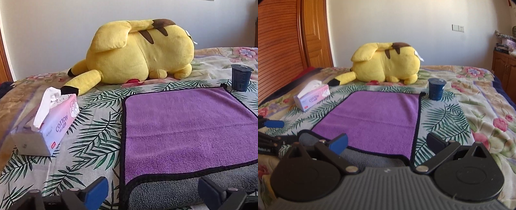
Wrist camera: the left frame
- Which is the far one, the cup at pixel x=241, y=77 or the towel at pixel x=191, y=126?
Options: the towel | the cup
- the cup
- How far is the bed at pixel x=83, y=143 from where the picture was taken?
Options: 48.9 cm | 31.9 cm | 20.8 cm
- 31.9 cm
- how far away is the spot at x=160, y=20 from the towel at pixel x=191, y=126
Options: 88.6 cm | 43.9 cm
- 43.9 cm
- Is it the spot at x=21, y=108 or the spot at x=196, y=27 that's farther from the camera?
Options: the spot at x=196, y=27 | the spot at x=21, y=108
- the spot at x=196, y=27
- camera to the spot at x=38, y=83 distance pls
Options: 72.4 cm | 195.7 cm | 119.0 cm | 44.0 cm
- 72.4 cm
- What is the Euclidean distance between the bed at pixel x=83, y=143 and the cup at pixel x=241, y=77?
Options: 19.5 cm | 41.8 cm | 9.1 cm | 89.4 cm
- 41.8 cm
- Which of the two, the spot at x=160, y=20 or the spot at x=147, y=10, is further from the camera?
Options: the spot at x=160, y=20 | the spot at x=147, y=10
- the spot at x=147, y=10
